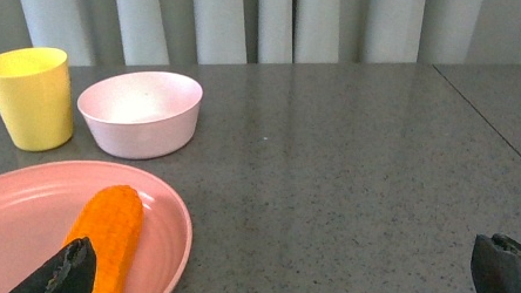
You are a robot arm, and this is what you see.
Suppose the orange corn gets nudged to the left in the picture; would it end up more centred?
No
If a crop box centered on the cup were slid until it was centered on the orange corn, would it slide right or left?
Right
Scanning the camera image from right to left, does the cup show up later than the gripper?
Yes
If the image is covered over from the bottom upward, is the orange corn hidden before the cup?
Yes
